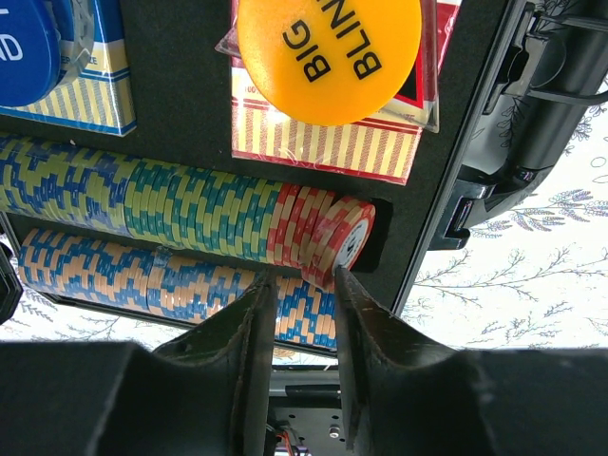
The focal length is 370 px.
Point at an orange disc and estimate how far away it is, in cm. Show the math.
Position in the image: (328, 61)
Edges: (244, 63), (413, 63)
Size in the image = 413 − 244 = 169 px
Real size ≈ 4.6 cm
Distance = focal length × real size ÷ size in the image = 370 × 4.6 ÷ 169 = 10.1 cm
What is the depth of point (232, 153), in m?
0.138
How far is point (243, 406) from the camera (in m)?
0.070
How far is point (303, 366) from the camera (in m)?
0.313
